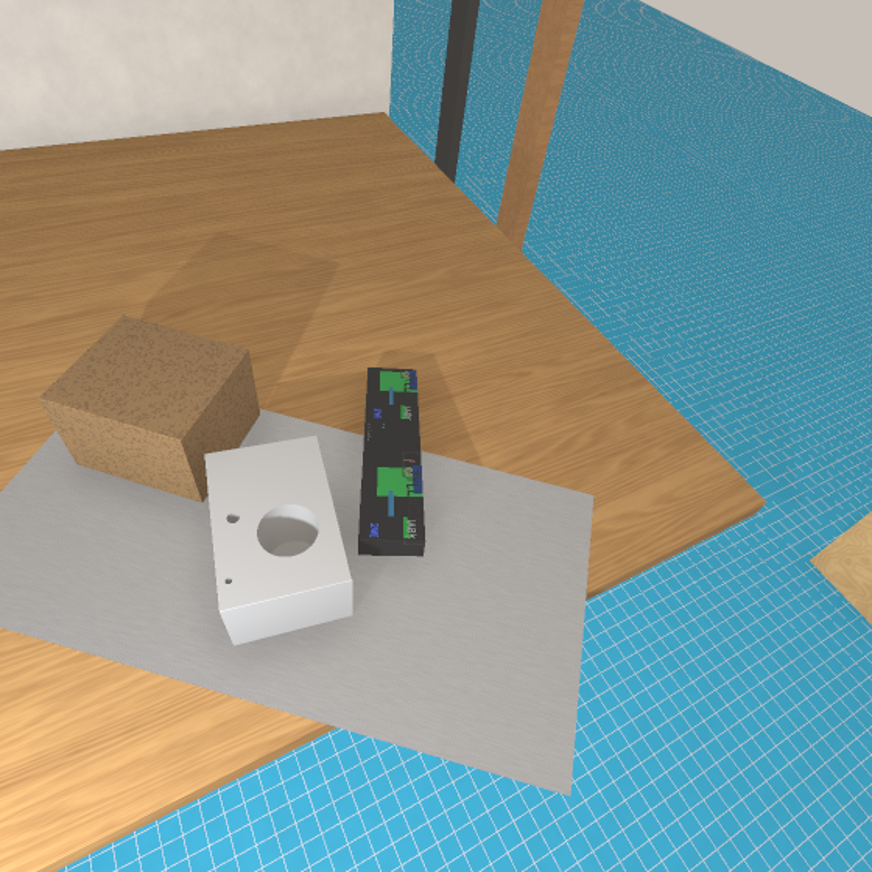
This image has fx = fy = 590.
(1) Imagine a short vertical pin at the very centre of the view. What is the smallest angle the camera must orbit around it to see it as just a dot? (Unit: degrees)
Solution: 40
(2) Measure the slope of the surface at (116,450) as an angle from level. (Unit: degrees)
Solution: 90
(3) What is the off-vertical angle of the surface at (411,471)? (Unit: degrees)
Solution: 81
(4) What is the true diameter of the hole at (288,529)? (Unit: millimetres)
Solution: 50
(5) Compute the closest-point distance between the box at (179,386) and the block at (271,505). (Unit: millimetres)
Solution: 10
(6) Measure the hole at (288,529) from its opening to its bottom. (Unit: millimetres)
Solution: 63
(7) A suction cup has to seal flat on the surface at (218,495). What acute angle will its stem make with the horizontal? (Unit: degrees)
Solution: 90
